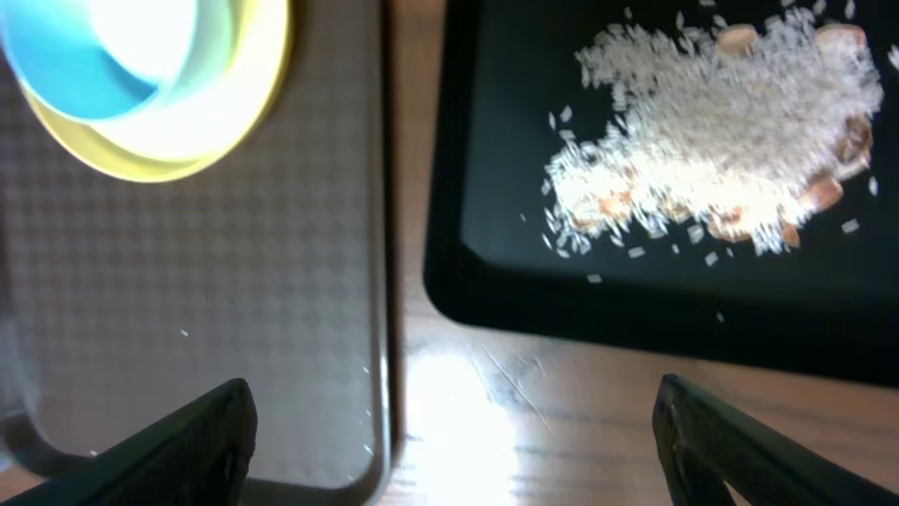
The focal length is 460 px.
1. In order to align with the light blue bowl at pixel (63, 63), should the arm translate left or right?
I'd say left.
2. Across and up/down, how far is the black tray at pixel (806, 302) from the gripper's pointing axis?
Shift 17.7 centimeters right and 4.4 centimeters down.
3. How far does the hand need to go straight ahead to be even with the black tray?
Roughly 12.1 centimeters.
